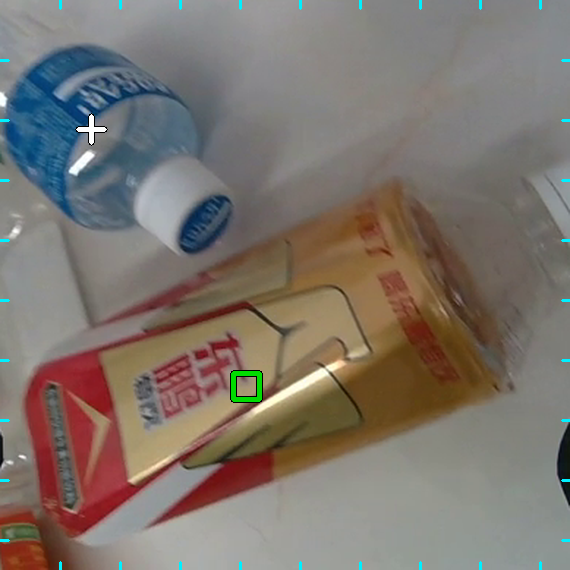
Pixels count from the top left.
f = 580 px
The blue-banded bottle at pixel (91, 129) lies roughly 14.0 centimeters from the fingertips.
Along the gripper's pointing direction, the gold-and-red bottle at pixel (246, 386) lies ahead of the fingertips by 4.3 centimeters.
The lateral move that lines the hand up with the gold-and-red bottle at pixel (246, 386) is 0.8 centimeters to the left.
